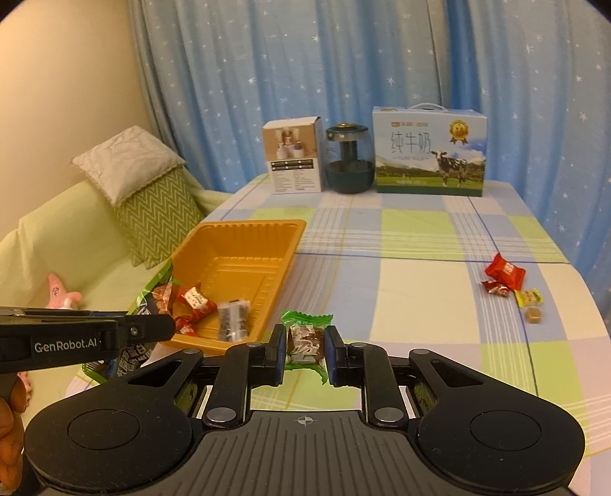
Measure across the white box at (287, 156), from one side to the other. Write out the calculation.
Physical span ≈ 14.6 cm
Edges: (265, 159), (323, 153)
Span in the image = sqrt((323 - 265)^2 + (159 - 153)^2) = 58 px
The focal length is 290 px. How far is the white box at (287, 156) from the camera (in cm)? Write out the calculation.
Distance = focal length * physical span / span in the image = 290 * 14.6 / 58 = 73.0 cm
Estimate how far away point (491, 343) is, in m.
0.299
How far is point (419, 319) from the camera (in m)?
0.357
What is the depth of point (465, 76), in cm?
61.4
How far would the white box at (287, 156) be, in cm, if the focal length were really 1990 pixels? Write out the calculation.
Distance = focal length * physical span / span in the image = 1990 * 14.6 / 58 = 500.9 cm
